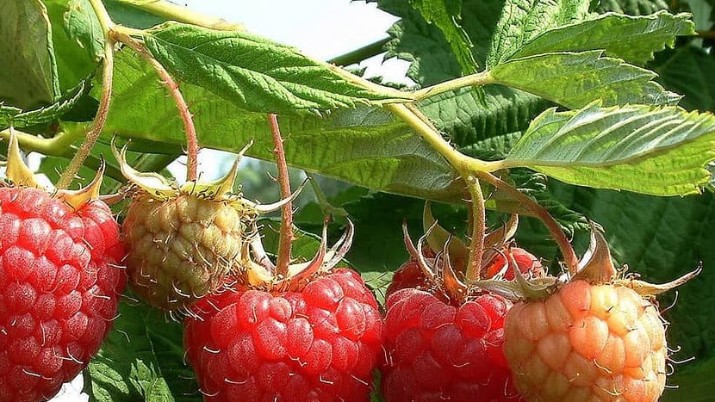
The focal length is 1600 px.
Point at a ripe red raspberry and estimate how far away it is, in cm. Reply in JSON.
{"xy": [27, 292], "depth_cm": 15.6}
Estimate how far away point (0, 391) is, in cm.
15.6
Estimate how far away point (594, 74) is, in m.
0.174
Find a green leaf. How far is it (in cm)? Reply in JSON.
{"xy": [305, 133], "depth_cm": 18.7}
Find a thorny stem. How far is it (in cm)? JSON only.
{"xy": [284, 194], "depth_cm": 16.8}
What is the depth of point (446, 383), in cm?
16.6
